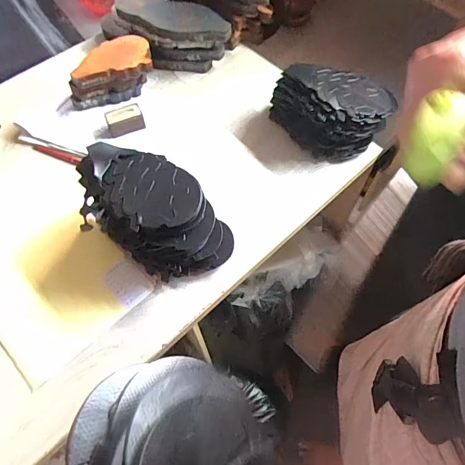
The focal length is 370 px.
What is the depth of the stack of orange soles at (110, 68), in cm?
72.7
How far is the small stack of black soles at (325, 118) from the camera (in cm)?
63.9
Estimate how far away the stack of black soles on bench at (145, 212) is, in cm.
51.7
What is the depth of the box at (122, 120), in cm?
68.5
